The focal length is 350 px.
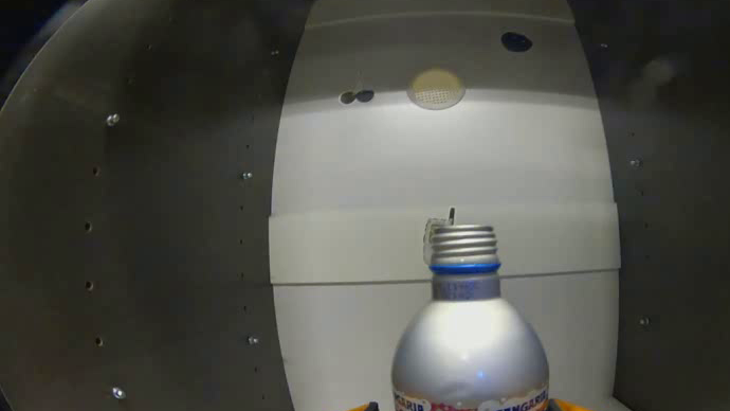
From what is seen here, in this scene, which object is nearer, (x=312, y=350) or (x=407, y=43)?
(x=312, y=350)

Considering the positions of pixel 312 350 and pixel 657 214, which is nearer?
pixel 657 214

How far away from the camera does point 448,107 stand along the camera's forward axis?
30.0cm

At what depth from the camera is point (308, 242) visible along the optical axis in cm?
29.8

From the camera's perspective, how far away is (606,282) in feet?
0.745

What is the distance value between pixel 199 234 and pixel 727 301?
0.344m

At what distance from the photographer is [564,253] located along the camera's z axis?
0.239m

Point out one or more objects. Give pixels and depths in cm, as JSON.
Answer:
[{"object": "aluminium drink bottle", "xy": [471, 403], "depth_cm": 8.5}]

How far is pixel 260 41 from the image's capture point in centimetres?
30.0

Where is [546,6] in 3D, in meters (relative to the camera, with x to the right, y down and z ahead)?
(0.196, -0.307, 0.323)

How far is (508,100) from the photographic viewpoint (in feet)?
0.953

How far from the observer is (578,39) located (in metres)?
0.299

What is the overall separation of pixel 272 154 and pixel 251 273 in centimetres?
13.7

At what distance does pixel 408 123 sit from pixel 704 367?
0.321 m

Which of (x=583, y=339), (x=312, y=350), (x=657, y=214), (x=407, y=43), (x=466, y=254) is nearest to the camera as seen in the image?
(x=466, y=254)

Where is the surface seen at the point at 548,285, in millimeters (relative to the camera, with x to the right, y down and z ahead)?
(148, 72, 237)

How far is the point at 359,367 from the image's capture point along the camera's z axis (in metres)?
0.264
